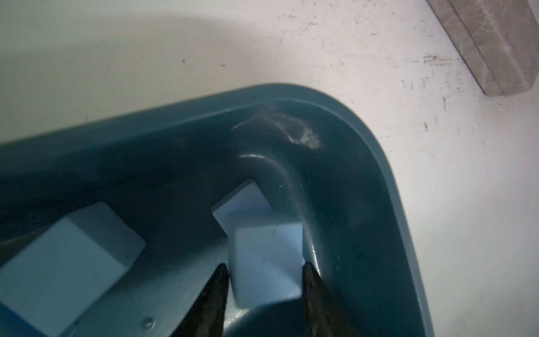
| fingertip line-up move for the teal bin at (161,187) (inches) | 2.3 left and 1.2 up |
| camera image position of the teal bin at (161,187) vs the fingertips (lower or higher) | higher |
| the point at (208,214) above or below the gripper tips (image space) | above |
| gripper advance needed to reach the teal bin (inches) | 1.0 |
